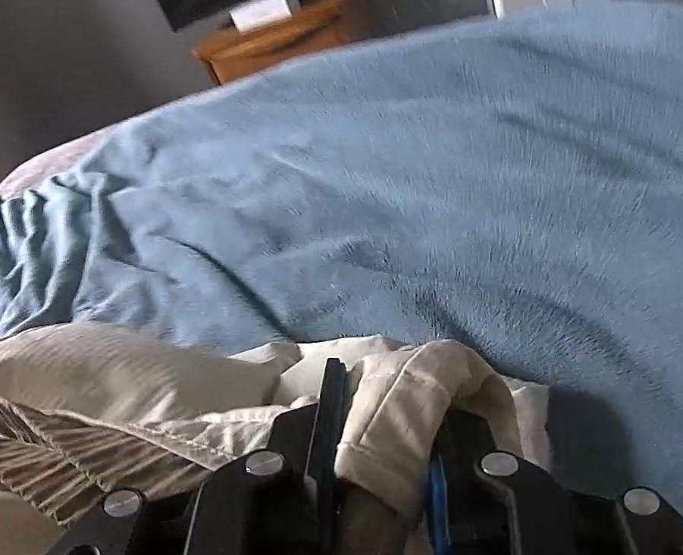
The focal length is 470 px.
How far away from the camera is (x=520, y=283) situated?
0.302 meters

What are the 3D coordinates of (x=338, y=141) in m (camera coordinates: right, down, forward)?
(-0.004, -0.131, 0.441)

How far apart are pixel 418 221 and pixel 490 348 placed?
122 mm

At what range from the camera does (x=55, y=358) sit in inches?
11.00

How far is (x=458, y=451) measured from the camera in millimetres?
85

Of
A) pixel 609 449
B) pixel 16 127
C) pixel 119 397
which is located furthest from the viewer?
pixel 16 127

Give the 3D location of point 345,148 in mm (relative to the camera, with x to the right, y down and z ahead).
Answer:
(3, -122, 432)

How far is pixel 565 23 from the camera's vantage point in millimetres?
422

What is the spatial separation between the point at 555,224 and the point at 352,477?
266mm

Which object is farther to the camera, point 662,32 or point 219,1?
point 219,1

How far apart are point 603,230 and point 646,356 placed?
0.288 ft

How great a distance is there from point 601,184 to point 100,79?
1975mm

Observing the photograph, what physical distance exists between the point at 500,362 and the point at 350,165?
22.9 centimetres

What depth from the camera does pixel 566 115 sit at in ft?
1.165

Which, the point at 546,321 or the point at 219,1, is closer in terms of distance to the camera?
the point at 546,321

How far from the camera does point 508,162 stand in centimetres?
32.8

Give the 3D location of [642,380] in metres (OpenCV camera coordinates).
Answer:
(0.177, 0.063, 0.231)

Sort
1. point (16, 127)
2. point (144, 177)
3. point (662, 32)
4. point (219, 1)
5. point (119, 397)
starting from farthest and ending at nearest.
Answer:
1. point (16, 127)
2. point (219, 1)
3. point (144, 177)
4. point (662, 32)
5. point (119, 397)

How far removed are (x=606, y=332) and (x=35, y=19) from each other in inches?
86.05

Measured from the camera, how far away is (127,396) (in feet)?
0.854

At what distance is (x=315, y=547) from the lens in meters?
0.068

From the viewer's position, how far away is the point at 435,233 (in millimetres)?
351

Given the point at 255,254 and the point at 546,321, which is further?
the point at 255,254
